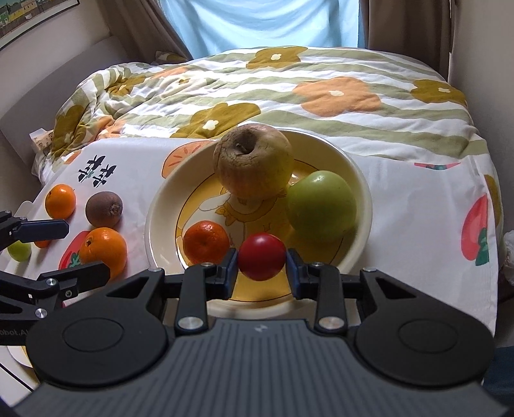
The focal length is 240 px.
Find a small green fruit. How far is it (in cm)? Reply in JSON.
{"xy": [322, 206], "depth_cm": 16.7}
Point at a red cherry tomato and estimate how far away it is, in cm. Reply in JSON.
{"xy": [261, 258], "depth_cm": 13.2}
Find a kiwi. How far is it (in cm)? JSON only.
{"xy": [104, 207], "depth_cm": 24.4}
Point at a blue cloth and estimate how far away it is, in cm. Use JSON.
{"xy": [209, 26], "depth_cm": 131.3}
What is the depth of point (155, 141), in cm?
37.2
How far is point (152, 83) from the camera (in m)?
1.064
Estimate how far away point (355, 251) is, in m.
0.154
